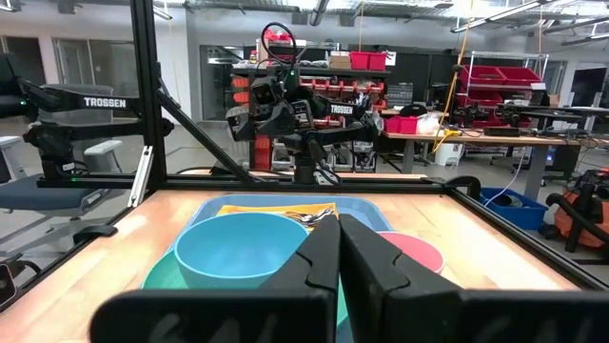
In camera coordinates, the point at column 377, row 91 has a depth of 2.24 m.
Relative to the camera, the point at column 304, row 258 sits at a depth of 0.07 m.
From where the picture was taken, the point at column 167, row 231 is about 0.55 m away.
